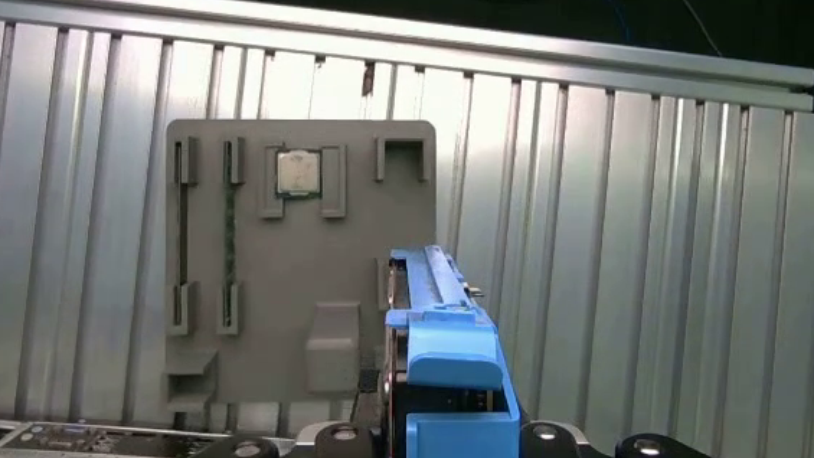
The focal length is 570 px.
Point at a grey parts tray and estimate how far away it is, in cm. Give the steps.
Location: (288, 212)
Edges: (300, 121), (300, 399)
Span in the image = 399 - 121 = 278 px
Actual span ≈ 21.4 cm
Distance = focal length × actual span / span in the image = 570 × 21.4 / 278 = 43.9 cm
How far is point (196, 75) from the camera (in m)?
0.444
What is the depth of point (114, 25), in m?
0.440
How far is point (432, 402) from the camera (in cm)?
11.1
